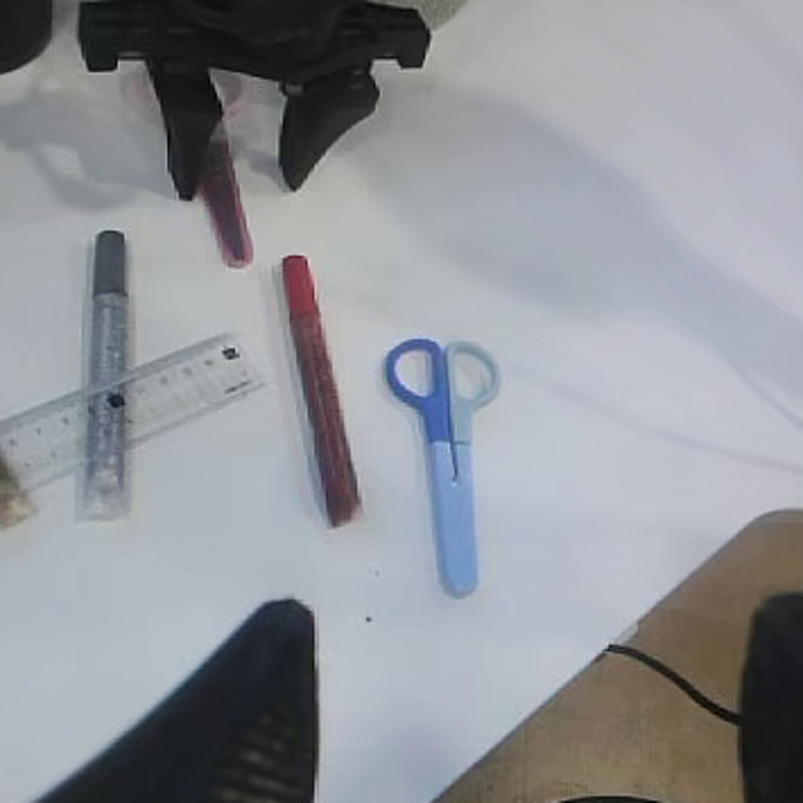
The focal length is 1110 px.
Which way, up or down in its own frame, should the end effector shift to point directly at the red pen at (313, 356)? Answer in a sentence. For pointing at the red pen at (313, 356), the required vertical shift in the end effector's frame is down.
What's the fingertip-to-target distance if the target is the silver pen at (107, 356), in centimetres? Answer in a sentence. The distance separating the silver pen at (107, 356) from the fingertips is 36.3 cm.
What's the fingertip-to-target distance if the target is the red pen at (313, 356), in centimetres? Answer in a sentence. The distance separating the red pen at (313, 356) from the fingertips is 36.9 cm.
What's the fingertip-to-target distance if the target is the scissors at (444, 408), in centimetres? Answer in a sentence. The distance separating the scissors at (444, 408) from the fingertips is 37.0 cm.
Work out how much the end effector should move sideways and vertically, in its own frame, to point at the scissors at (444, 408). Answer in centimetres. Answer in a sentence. To center the scissors at (444, 408) on the tool axis, the gripper moves 3.5 cm left and 11.3 cm down.
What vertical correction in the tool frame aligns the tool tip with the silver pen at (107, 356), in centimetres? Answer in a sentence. The up/down offset of the silver pen at (107, 356) from the tool axis, in the gripper's own frame, is 7.6 cm down.
